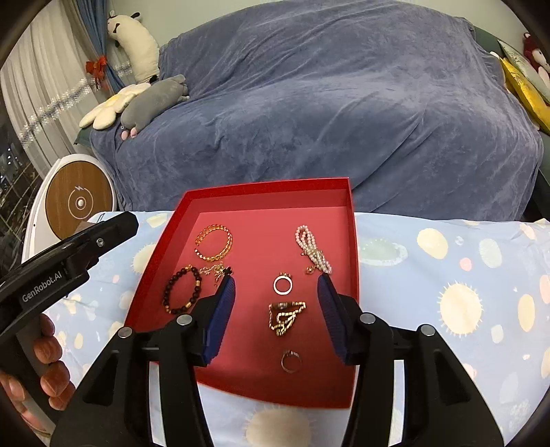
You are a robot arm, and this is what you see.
Weighing the surface at (125, 254) against the light blue cloth near (447, 261) for camera distance, the nearer is the light blue cloth near (447, 261).
Along the camera's viewing axis, the surface at (377, 160) is 57.5 centimetres out.
The surface at (273, 125) sits 62.0 centimetres from the camera.
The vector from the light blue cloth near (447, 261) to the surface at (273, 125) has a length of 59.7 centimetres.
